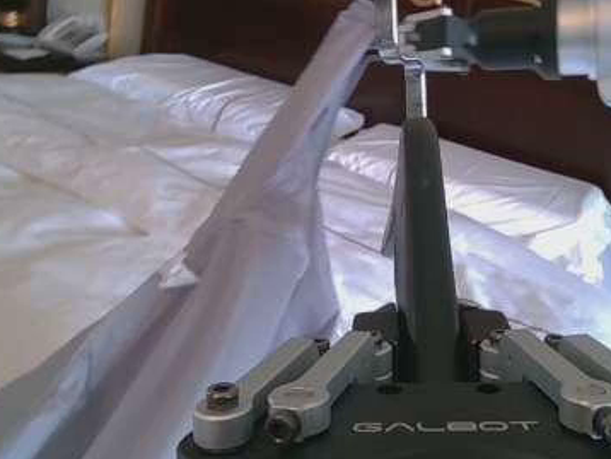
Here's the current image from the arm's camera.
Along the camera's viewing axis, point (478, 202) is 153.2 cm out.
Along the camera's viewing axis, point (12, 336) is 90.1 cm out.
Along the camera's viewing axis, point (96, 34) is 255.6 cm out.
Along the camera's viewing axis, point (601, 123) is 175.6 cm out.
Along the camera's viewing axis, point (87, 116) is 164.7 cm out.
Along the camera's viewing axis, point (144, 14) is 257.7 cm out.
